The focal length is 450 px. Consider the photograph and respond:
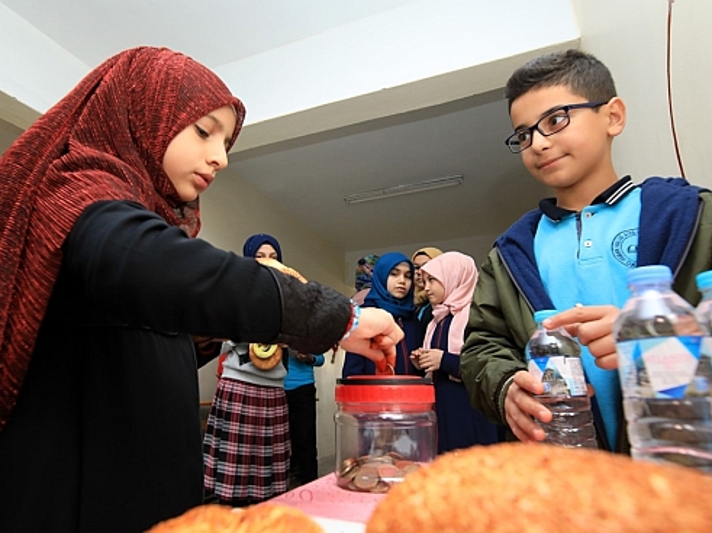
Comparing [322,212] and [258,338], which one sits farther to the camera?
[322,212]

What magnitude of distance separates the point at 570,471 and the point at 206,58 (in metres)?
2.55

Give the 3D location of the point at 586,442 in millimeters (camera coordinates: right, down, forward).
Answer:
(297, 226, 568)

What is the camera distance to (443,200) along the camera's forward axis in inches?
170

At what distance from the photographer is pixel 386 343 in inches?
23.8

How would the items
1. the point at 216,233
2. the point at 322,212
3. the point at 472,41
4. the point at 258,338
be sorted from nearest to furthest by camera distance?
the point at 258,338 → the point at 472,41 → the point at 216,233 → the point at 322,212

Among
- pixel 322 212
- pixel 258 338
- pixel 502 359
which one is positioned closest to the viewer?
pixel 258 338

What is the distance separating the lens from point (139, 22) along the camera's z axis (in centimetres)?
207

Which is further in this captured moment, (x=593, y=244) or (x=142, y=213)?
(x=593, y=244)

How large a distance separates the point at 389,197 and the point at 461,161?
0.83 m

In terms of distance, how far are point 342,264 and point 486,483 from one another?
5.48 m

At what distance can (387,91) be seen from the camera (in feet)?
6.53

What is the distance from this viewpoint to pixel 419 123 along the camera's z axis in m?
3.13

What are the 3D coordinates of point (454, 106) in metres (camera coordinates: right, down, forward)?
(0.64, -1.03, 2.88)

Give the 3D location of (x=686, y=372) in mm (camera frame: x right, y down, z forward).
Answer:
(236, 76, 312)

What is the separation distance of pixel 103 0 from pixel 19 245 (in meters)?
1.89

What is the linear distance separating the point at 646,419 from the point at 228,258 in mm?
425

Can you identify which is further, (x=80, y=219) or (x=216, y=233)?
(x=216, y=233)

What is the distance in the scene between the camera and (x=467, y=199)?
4290 millimetres

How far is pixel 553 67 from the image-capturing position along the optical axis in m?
0.81

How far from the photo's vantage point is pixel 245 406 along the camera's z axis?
2.16m

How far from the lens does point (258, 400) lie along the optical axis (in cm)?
219

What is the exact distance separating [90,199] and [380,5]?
6.23 feet
